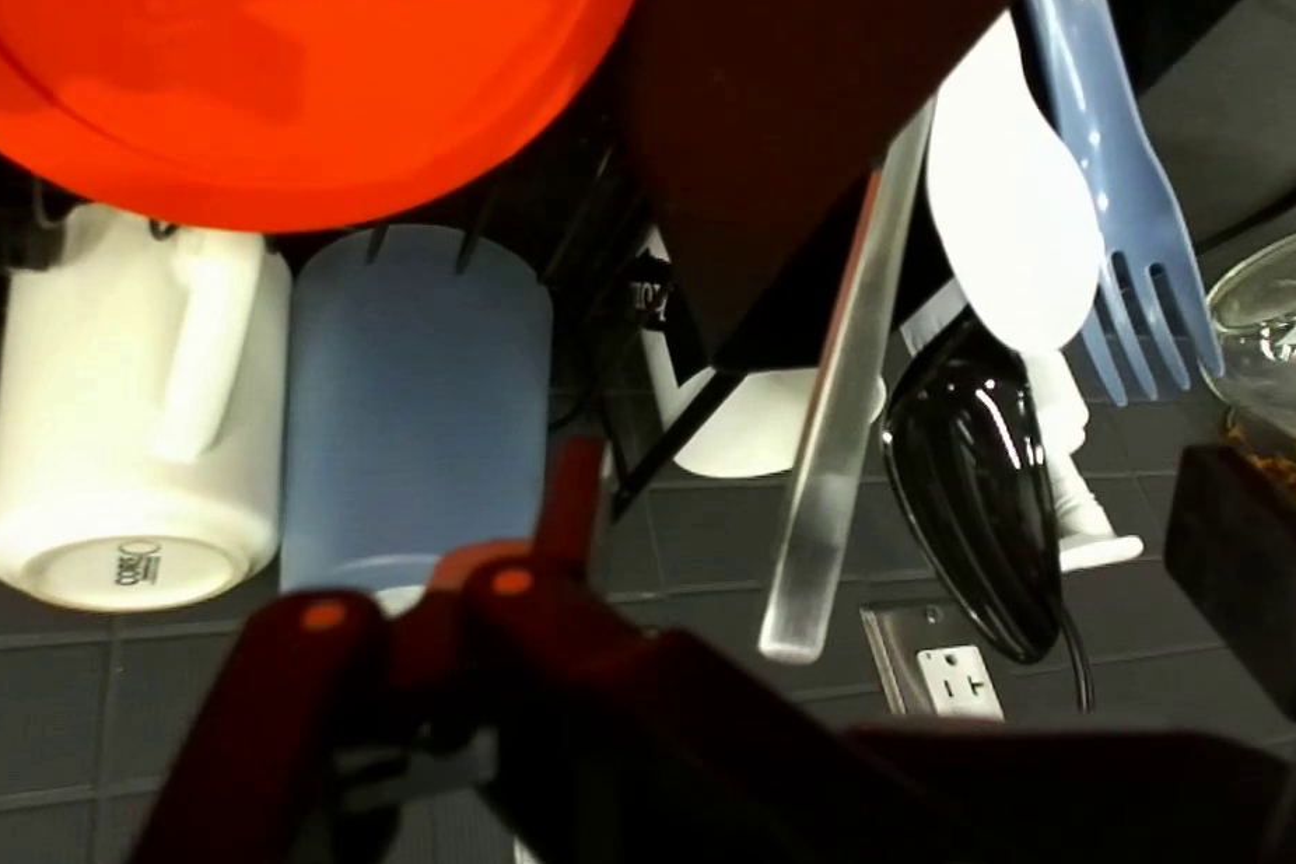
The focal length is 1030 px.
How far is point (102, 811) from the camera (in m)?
0.296
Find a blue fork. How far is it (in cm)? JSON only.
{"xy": [1097, 123], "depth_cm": 20.0}
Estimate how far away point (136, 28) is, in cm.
20.3
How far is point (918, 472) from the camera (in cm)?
21.8
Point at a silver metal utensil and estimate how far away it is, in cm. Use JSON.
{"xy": [830, 455], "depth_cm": 17.9}
